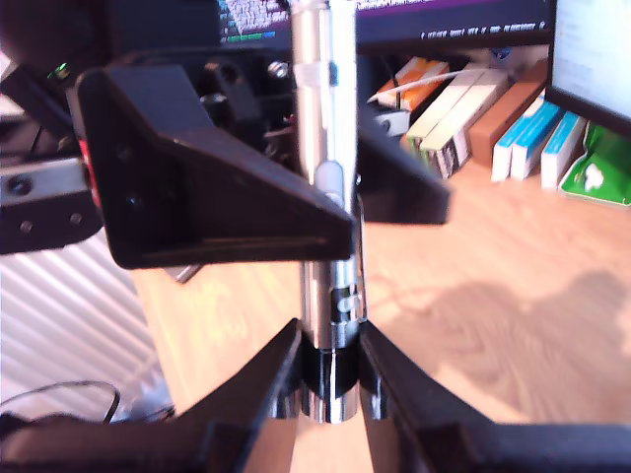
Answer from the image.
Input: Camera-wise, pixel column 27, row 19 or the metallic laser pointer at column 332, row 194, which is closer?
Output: metallic laser pointer at column 332, row 194
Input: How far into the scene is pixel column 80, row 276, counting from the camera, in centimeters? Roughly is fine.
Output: 90
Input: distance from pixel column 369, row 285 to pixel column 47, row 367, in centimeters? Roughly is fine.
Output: 81
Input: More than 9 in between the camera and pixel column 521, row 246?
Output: yes
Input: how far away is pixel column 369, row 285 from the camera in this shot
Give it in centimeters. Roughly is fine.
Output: 52
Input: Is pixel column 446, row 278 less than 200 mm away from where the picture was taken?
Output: no
